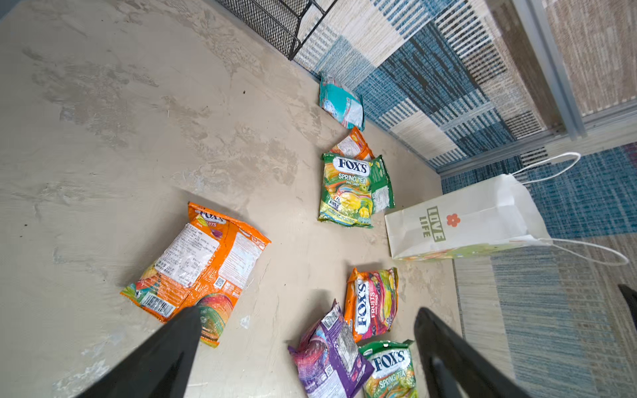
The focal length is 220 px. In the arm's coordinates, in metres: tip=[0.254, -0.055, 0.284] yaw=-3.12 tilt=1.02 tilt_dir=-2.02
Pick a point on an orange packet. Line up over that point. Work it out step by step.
Orange packet: pixel (200, 272)
Going straight down, the gripper lands at: (189, 301)
Offset right in the image ≈ 0.000 m
Offset up in the image ≈ 0.031 m
Image right, in the arm's axes = (cos(yaw), sin(yaw)) = (cos(-3.12), sin(-3.12)) = (-1.000, -0.022)
Image up, in the arm's axes = (-sin(yaw), cos(yaw)) = (0.022, -1.000)
Move = offset right × image right + offset up × image up = 0.000 × (-1.000, -0.022) + 0.031 × (0.022, -1.000) = (0.001, -0.031) m
New position = tip + move = (0.254, -0.055) + (0.001, -0.031) = (0.255, -0.086) m
Length of the move = √(0.001² + (-0.031)²) = 0.031 m
Lined up before moving (within 0.02 m)? 0.031 ≥ 0.02, so no
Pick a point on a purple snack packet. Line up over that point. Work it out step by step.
Purple snack packet: pixel (334, 370)
Going straight down, the gripper lands at: (189, 301)
Offset right in the image ≈ 0.224 m
Offset up in the image ≈ -0.100 m
Image right, in the arm's axes = (cos(yaw), sin(yaw)) = (cos(-3.12), sin(-3.12)) = (-1.000, -0.022)
Image up, in the arm's axes = (-sin(yaw), cos(yaw)) = (0.022, -1.000)
Move = offset right × image right + offset up × image up = 0.224 × (-1.000, -0.022) + (-0.100) × (0.022, -1.000) = (-0.226, 0.095) m
New position = tip + move = (0.254, -0.055) + (-0.226, 0.095) = (0.028, 0.040) m
Length of the move = √((-0.226)² + 0.095²) = 0.245 m
Lined up before moving (within 0.02 m)? 0.245 ≥ 0.02, so no
